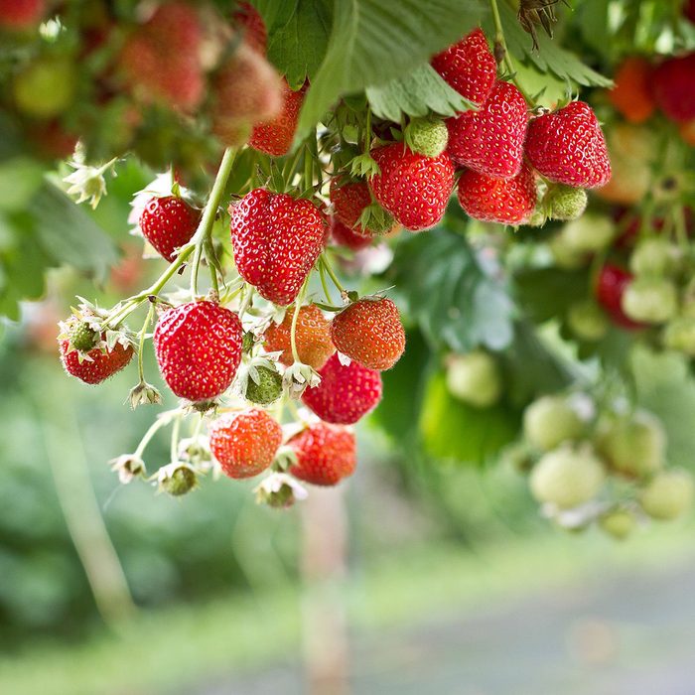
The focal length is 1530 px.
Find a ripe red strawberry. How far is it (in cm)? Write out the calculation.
Pixel: (276, 242)
Opposite edges: (271, 193), (282, 305)
Apparent size = √((282 - 271)² + (305 - 193)²) = 113 px
Real size ≈ 3.4 cm
Distance from the camera = focal length · real size / apparent size = 1530 · 3.4 / 113 = 46.0 cm
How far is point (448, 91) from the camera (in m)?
0.44
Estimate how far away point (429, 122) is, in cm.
44.7
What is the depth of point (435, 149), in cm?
44.8
